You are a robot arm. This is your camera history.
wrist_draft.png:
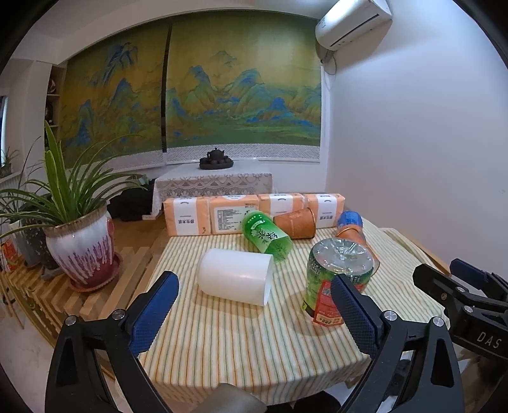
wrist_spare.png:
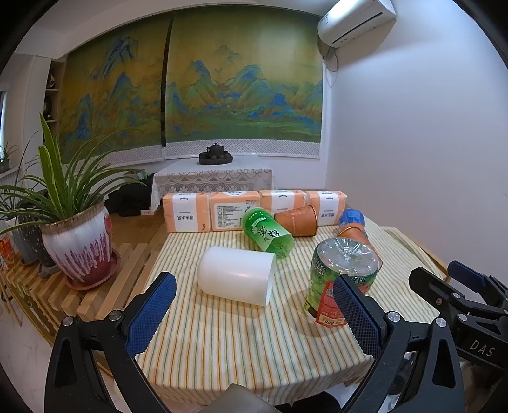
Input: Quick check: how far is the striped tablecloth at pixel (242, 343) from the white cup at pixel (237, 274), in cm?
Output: 8.7 cm
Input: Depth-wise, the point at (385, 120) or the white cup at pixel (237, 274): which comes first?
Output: the white cup at pixel (237, 274)
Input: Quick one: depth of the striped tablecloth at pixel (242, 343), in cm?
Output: 19.9 cm
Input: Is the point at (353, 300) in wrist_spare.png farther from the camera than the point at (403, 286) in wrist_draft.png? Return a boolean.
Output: false
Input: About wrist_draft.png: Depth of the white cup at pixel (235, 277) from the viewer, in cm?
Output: 23.8 cm
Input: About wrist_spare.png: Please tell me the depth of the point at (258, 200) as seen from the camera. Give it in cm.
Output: 44.1 cm
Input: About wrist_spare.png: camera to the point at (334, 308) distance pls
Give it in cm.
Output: 20.1 cm
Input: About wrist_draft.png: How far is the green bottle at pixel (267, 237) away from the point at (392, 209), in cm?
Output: 107.7 cm
